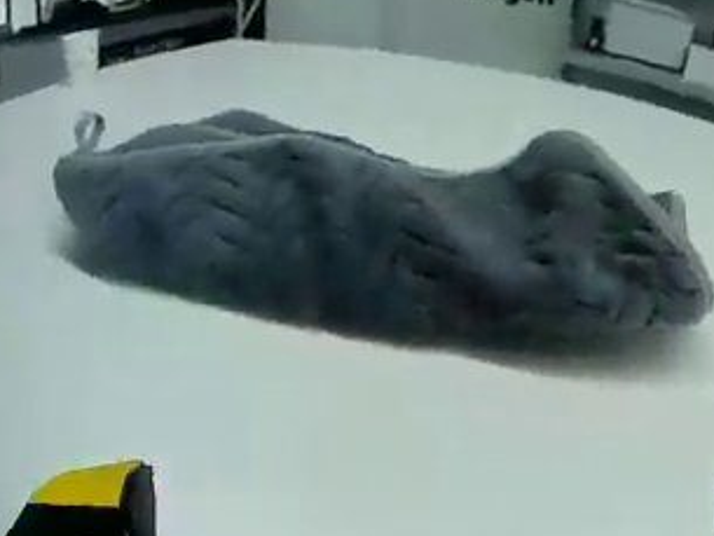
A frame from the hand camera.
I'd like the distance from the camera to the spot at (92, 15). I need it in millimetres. 2224 millimetres
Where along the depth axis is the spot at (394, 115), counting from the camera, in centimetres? 52.5 centimetres
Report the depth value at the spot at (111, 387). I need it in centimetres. 18.7 centimetres
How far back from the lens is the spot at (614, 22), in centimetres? 167.0 centimetres
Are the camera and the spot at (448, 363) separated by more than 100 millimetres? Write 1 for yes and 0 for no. 1
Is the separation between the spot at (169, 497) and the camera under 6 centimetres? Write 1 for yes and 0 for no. 0
